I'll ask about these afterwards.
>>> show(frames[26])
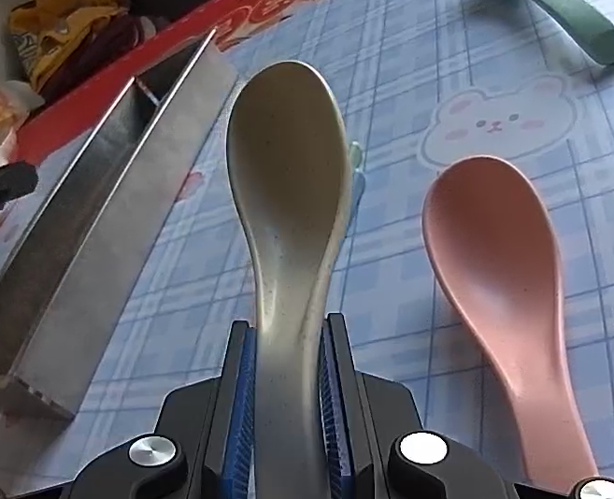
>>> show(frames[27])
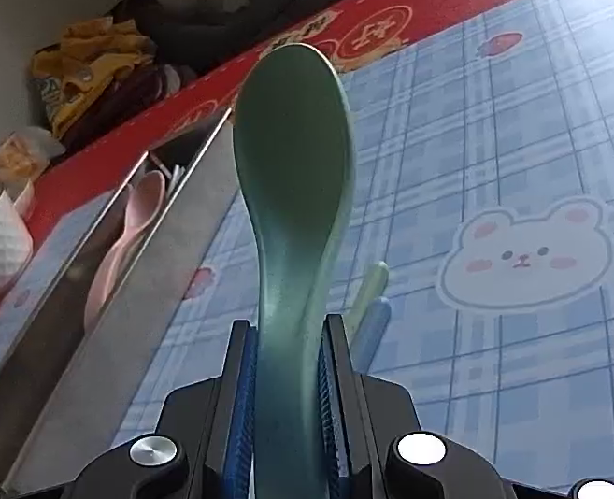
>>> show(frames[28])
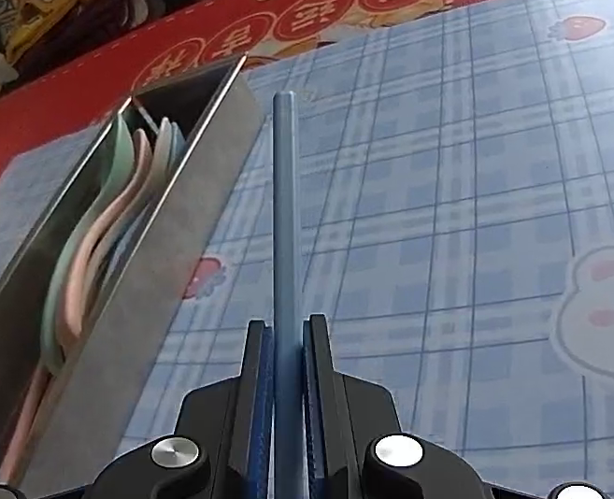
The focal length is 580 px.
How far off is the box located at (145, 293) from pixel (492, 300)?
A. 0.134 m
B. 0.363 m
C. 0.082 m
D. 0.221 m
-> A. 0.134 m
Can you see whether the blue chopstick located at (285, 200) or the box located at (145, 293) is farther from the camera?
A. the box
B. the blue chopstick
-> A. the box
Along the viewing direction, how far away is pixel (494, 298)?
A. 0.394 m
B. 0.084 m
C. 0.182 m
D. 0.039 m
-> C. 0.182 m
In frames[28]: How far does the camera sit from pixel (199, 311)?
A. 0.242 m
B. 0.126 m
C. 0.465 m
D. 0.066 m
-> A. 0.242 m
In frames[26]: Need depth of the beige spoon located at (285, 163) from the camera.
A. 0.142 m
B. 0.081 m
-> A. 0.142 m
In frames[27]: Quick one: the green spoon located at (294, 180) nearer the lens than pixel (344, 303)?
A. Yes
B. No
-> A. Yes
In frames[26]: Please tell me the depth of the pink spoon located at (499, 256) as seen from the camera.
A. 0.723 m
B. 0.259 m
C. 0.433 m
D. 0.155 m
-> D. 0.155 m
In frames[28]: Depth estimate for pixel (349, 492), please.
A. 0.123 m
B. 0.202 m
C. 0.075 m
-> C. 0.075 m
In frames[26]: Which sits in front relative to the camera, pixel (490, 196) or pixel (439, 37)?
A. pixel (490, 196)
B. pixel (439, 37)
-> A. pixel (490, 196)
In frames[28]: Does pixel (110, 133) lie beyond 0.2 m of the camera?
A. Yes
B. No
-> A. Yes
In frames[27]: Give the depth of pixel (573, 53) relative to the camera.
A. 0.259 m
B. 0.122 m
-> A. 0.259 m
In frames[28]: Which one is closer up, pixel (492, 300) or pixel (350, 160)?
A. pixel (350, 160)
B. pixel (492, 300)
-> B. pixel (492, 300)
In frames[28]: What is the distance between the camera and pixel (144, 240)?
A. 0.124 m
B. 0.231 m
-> B. 0.231 m
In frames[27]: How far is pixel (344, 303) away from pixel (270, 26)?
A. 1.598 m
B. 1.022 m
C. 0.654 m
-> B. 1.022 m
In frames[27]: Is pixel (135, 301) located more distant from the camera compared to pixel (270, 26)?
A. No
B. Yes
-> A. No
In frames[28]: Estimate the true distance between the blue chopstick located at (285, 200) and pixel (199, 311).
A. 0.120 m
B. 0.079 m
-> A. 0.120 m
